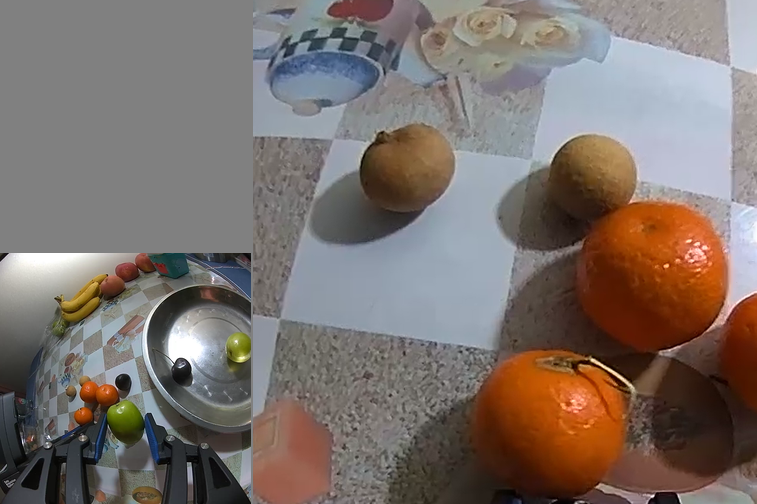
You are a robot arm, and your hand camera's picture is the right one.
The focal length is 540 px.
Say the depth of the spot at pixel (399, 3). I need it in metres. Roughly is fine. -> 0.19 metres
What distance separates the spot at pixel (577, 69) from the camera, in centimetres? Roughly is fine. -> 18 centimetres
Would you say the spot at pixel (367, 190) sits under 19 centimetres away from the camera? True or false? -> true
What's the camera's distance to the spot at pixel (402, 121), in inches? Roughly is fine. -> 7 inches
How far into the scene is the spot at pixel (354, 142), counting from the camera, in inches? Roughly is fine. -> 7 inches
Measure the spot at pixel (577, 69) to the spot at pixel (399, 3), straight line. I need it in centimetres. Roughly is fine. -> 8 centimetres
